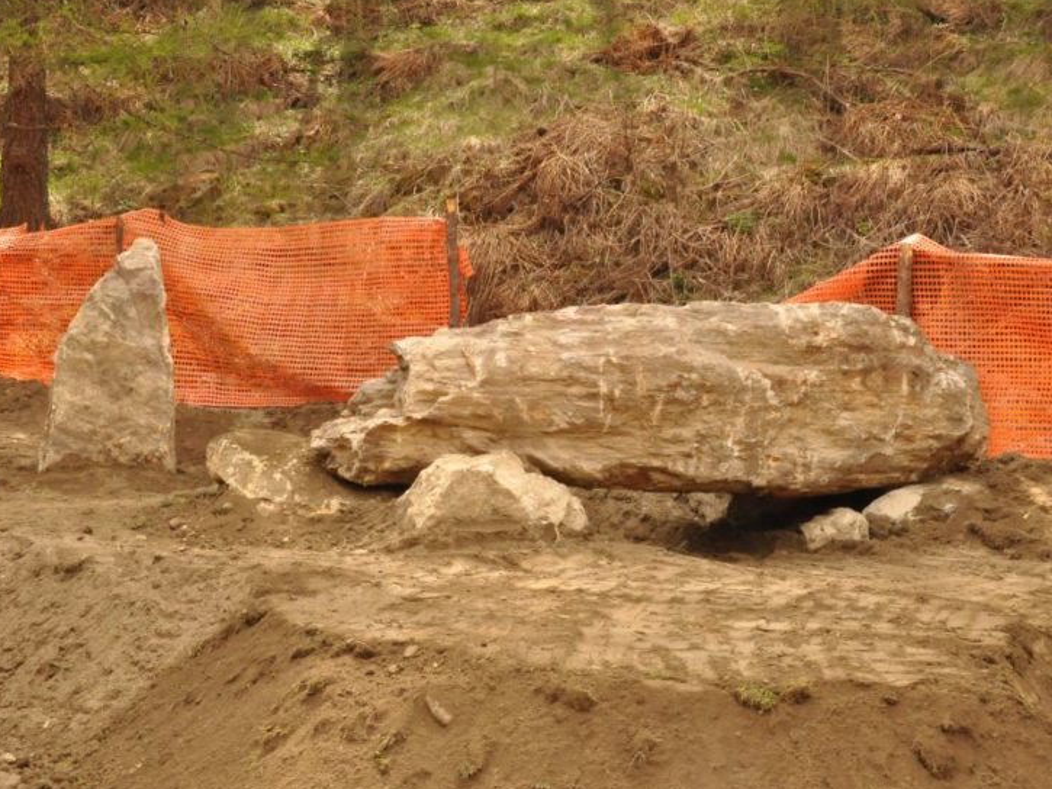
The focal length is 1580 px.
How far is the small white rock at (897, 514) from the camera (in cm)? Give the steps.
Endpoints: (862, 514), (926, 490)
Physical size ≈ 33.0 cm
Size in the image = sqrt((926 - 862)^2 + (514 - 490)^2) = 68 px
Depth = focal length * physical size / size in the image = 1580 * 33.0 / 68 = 766.8 cm
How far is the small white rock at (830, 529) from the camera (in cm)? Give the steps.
Endpoints: (799, 532), (869, 523)
Physical size ≈ 33.6 cm
Size in the image = sqrt((869 - 799)^2 + (532 - 523)^2) = 71 px
Depth = focal length * physical size / size in the image = 1580 * 33.6 / 71 = 747.7 cm
